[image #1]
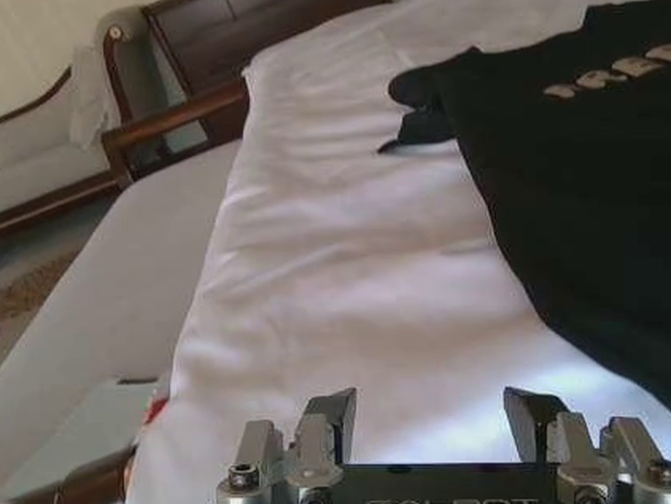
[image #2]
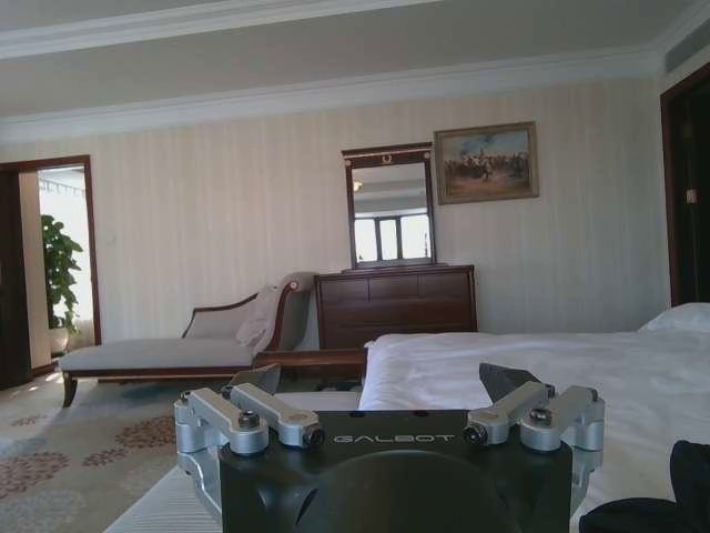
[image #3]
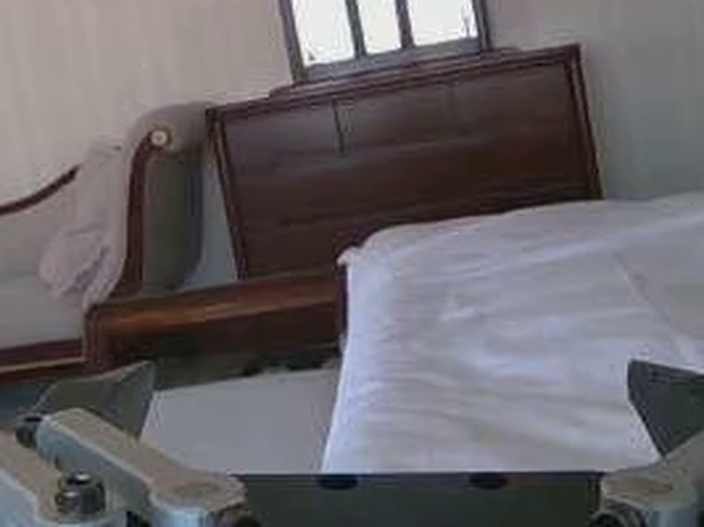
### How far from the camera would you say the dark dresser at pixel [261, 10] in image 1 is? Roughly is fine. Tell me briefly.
315 cm.

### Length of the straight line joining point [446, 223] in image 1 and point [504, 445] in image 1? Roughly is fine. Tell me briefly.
Roughly 22 cm.

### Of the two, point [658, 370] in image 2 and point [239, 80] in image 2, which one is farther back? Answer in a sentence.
It's point [239, 80] in image 2.

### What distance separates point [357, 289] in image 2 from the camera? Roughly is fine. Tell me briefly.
320 cm, roughly.

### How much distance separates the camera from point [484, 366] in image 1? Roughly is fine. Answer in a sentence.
The camera is 31 cm from point [484, 366] in image 1.

